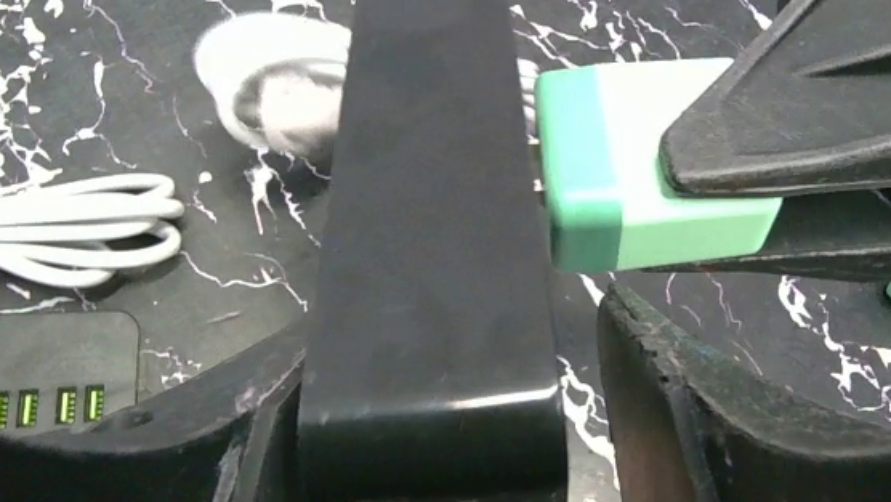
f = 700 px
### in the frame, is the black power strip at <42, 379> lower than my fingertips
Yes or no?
Yes

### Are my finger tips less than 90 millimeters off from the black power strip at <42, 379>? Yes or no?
No

